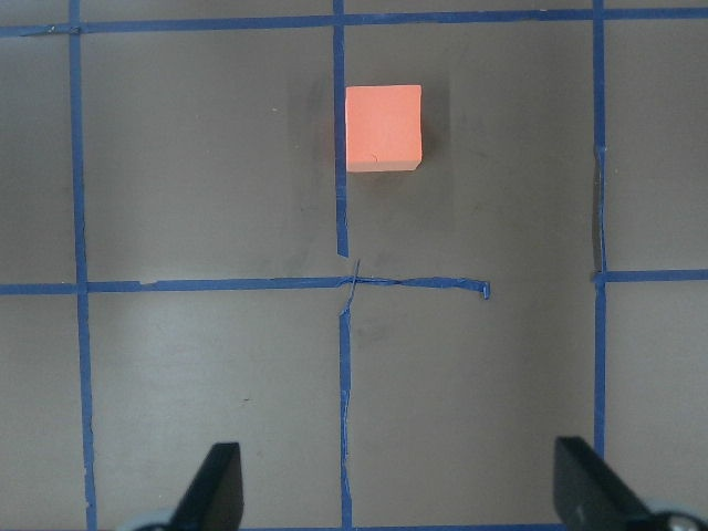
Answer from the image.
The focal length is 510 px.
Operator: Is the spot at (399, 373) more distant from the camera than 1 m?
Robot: no
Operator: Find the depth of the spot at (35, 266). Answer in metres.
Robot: The camera is 0.480 m from the spot at (35, 266).
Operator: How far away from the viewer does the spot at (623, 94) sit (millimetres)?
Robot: Roughly 468 mm.
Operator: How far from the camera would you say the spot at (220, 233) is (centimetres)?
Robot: Depth: 47.7 cm.
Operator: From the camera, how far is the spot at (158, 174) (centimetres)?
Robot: Estimated at 47.5 cm.
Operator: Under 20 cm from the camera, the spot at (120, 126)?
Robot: no
